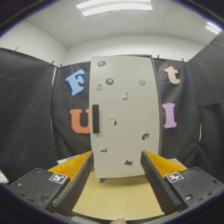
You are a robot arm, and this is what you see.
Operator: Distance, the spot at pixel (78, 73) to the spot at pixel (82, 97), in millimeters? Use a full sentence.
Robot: The vector from the spot at pixel (78, 73) to the spot at pixel (82, 97) has a length of 416 mm.
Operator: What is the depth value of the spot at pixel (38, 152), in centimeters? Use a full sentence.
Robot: The range from the camera to the spot at pixel (38, 152) is 83.7 cm.
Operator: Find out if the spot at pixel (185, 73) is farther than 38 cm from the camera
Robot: Yes
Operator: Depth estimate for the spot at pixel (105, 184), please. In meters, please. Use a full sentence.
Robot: In camera coordinates, the spot at pixel (105, 184) has a depth of 0.566 m.
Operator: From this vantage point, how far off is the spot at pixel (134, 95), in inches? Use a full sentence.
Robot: The spot at pixel (134, 95) is at a depth of 20.3 in.
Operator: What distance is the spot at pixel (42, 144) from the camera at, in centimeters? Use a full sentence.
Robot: The camera sees the spot at pixel (42, 144) at a depth of 91.9 cm.
